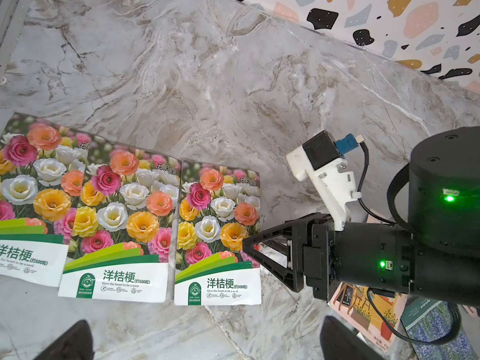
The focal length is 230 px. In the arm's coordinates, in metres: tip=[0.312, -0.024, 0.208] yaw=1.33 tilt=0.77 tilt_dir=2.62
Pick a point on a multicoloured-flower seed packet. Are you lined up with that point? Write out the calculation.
Multicoloured-flower seed packet: pixel (217, 277)
Going straight down, the gripper lands at: (167, 288)
Offset right in the picture ≈ 0.062 m
Offset up in the picture ≈ 0.010 m
Picture right, in the arm's axes = (cos(yaw), sin(yaw)) = (cos(1.33), sin(1.33)) = (0.238, 0.971)
Picture up, in the arm's axes = (-sin(yaw), cos(yaw)) = (-0.971, 0.238)
Move = offset right · picture right + offset up · picture up = 0.062 · (0.238, 0.971) + 0.010 · (-0.971, 0.238) = (0.005, 0.063) m
Target = tip + move = (0.312, -0.024) + (0.005, 0.063) = (0.317, 0.039) m
Distance to move = √(0.005² + 0.063²) = 0.063 m
Lined up (within 0.02 m)? 0.063 ≥ 0.02, so no
